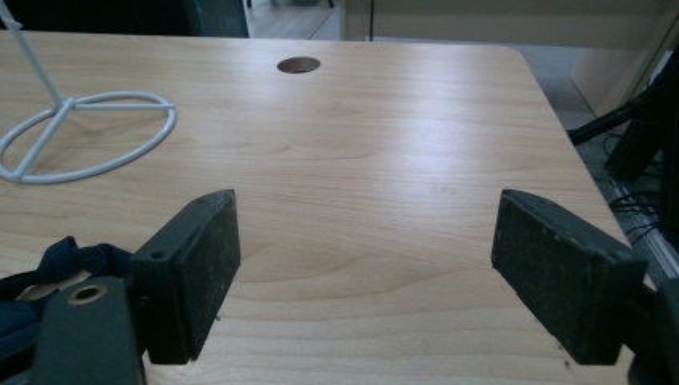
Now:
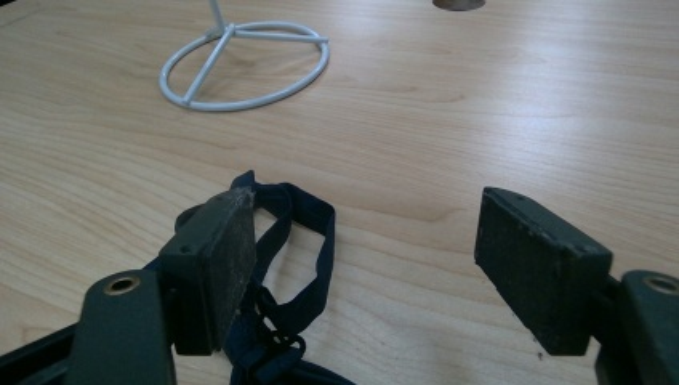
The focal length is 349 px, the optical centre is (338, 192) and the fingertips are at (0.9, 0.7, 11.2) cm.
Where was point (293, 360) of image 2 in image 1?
out of view
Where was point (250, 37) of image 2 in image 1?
[94, 109]
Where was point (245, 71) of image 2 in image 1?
[91, 140]
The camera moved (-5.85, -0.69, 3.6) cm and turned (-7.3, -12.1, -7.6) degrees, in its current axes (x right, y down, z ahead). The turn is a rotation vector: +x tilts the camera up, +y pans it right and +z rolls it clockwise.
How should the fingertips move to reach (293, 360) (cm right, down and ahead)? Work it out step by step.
In image 1: out of view, so can't triangulate
Depth by eye ≈ 10.5 cm
Right of the camera = (x - centre x) * depth / focal length = (293 - 338) * 10.5 / 349 = -1.4 cm
Down from the camera = (y - centre y) * depth / focal length = (360 - 192) * 10.5 / 349 = 5.1 cm
Offset = (right, down, depth) - fingertips = (-1.4, 5.1, 10.5) - (0.9, 0.7, 11.2) = (-2.3, 4.4, -0.7) cm
Would the fingertips close on that exact spot? no
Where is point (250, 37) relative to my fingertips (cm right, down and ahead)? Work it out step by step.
In image 1: (94, 109)
Lens distortion: small
Without the rotation = (94, 109) rotated by (7.3, 12.1, 7.6) degrees = (198, 47)
Shift in x = 198 - 250 = -52 px
Pixels from centre = 198 - 338 = -140 px
Depth = (focal length * move right - pixels from centre * move ahead) / shift = (349 * (-5.85) - (-140) * 3.6) / (-52) = (-2041.65 - (-504)) / (-52) = -1537.65 / (-52) = 29.6 cm
Right of the camera = (x - centre x) * depth / focal length = (250 - 338) * 29.6 / 349 = -7.5 cm
Down from the camera = (y - centre y) * depth / focal length = (37 - 192) * 29.6 / 349 = -13.1 cm
Offset = (right, down, depth) - fingertips = (-7.5, -13.1, 29.6) - (0.9, 0.7, 11.2) = (-8.4, -13.8, 18.4) cm
Would the fingertips close on that exact spot? no
